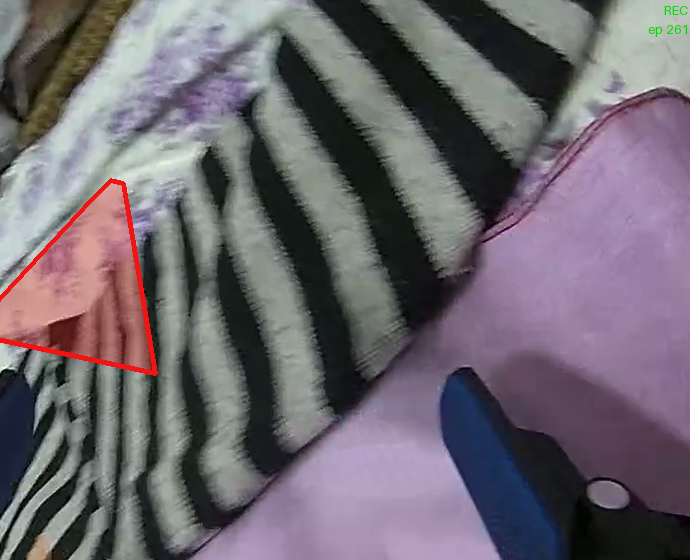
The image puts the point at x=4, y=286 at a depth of 37.3 cm.
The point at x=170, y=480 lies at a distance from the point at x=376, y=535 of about 7.7 cm.
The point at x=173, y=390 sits 19.2 cm from the camera.
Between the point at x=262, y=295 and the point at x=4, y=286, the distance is 29.8 cm.
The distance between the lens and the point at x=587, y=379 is 11.1 cm.
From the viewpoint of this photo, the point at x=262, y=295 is 17.5 cm away.
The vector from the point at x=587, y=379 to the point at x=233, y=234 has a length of 12.3 cm.
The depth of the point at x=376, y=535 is 13.3 cm.
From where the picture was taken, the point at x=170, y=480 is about 17.6 cm away.
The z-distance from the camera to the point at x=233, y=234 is 19.1 cm.
